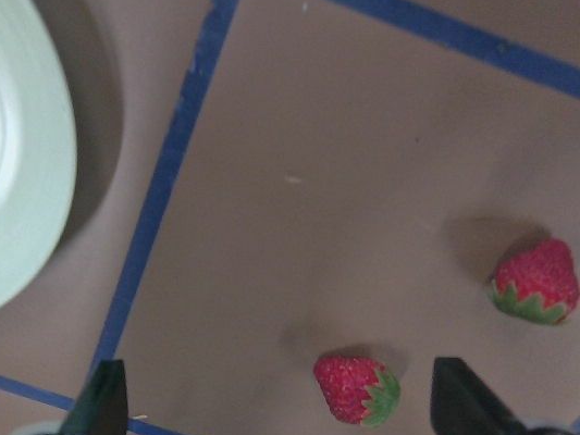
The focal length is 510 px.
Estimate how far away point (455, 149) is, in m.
0.203
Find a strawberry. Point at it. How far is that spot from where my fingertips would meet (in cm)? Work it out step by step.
Where the fingertips would meet: pixel (277, 372), depth ≈ 15.9 cm
Strawberry: pixel (360, 390), depth ≈ 23.1 cm
Ahead = object depth - fingertip depth = 23.1 - 15.9 = 7.2 cm
Right of the fingertips ≈ 4.3 cm
Down from the fingertips ≈ 2.6 cm
Distance = sqrt(ahead^2 + right^2 + down^2) = sqrt(7.2^2 + 4.3^2 + 2.6^2) = 8.8 cm
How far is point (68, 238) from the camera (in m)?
0.233
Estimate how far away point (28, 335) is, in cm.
25.9
